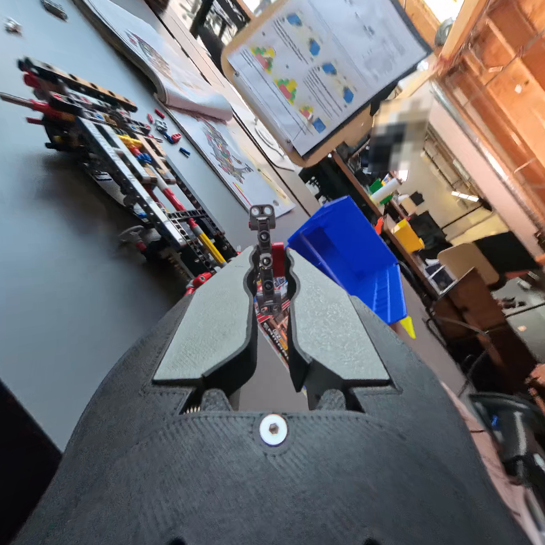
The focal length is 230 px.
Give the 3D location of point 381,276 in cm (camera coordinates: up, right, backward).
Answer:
(-0.9, 26.2, -55.2)

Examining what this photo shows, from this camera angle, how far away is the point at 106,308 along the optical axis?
16.7 cm

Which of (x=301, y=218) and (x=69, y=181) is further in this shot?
(x=301, y=218)

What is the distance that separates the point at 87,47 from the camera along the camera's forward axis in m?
0.315

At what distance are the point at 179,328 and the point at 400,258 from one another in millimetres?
1969

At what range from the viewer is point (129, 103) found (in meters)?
0.223

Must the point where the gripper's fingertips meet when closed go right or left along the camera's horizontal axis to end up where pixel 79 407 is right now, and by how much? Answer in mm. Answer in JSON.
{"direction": "left", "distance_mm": 111}

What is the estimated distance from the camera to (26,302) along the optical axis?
13.9cm

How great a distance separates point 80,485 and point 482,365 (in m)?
0.870

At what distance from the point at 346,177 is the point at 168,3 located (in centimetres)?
137.6

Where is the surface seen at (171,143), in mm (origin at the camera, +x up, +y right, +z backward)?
(190, -148, -336)

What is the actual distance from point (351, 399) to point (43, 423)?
15.9 centimetres

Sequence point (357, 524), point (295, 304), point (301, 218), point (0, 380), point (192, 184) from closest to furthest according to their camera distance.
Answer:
point (357, 524)
point (295, 304)
point (0, 380)
point (192, 184)
point (301, 218)

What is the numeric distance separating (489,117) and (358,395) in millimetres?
7434

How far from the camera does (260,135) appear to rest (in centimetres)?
65.8

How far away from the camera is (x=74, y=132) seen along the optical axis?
0.590ft

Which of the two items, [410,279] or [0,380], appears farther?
[410,279]

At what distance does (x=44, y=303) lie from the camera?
5.70 inches

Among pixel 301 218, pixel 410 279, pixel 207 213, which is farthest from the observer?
pixel 410 279

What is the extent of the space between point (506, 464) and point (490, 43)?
665.9cm

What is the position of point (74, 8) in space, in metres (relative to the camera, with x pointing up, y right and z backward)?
(0.398, -0.298, -0.344)

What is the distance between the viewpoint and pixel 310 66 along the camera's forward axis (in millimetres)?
543

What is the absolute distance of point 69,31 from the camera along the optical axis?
0.306 metres

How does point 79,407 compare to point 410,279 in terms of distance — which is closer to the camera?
point 79,407

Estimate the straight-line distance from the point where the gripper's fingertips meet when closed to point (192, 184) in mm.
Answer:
229

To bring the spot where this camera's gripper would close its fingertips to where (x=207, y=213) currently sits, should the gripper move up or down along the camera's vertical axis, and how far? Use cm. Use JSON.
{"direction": "up", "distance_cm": 4.6}

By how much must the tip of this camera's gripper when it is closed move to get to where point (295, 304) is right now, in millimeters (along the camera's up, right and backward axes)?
(-27, 10, 62)
